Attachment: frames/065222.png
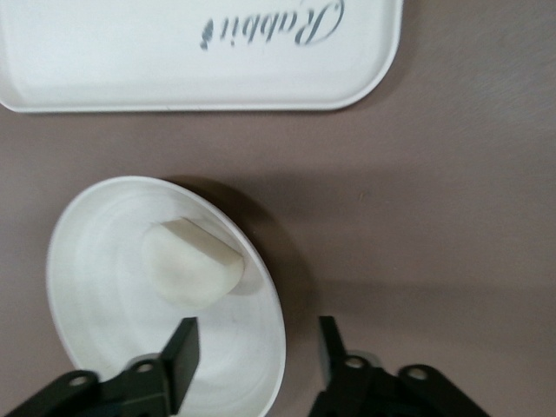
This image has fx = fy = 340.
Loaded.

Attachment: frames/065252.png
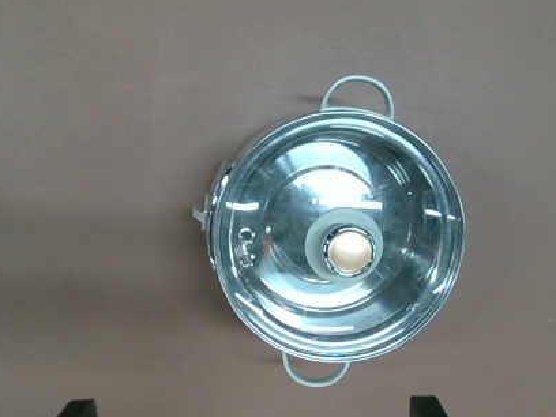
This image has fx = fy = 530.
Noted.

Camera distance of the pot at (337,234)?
45.0 cm.

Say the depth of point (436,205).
51.9 cm.

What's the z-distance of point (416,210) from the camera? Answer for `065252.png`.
55.0 cm.

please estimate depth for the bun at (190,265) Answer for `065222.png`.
20.9 cm.

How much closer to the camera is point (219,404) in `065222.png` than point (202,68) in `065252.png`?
36.1 cm.

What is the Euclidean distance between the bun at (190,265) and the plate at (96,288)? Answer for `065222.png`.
10.0 cm.

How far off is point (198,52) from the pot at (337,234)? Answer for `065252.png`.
28.6 cm.

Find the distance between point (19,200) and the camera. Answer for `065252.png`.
60.9 cm.

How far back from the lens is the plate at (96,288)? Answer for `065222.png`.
25.5 cm.

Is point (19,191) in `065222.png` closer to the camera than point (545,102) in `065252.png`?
Yes.

